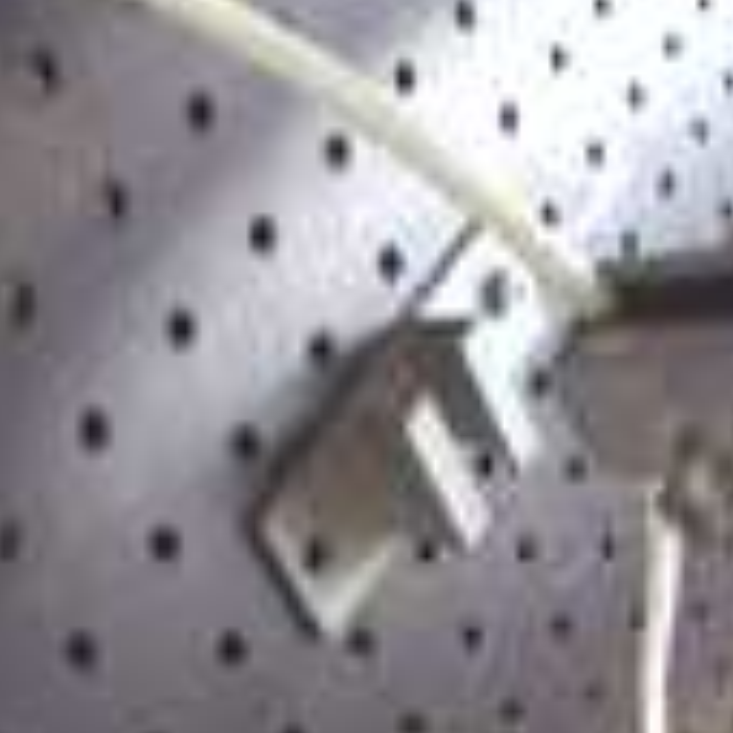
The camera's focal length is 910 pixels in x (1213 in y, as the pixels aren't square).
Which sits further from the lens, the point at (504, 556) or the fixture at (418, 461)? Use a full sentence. Given the fixture at (418, 461) and the point at (504, 556), the farther one from the lens is the point at (504, 556).
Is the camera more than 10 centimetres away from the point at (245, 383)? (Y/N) Y
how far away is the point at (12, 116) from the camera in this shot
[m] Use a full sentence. Measured from the camera, the point at (12, 116) is 0.168 metres away.
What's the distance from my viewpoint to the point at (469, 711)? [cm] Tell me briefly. The point at (469, 711) sits 24.1 centimetres from the camera.
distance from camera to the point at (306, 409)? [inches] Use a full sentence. The point at (306, 409) has a depth from the camera of 8.2 inches.
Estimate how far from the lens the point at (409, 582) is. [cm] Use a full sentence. The camera sees the point at (409, 582) at a depth of 22.7 centimetres.
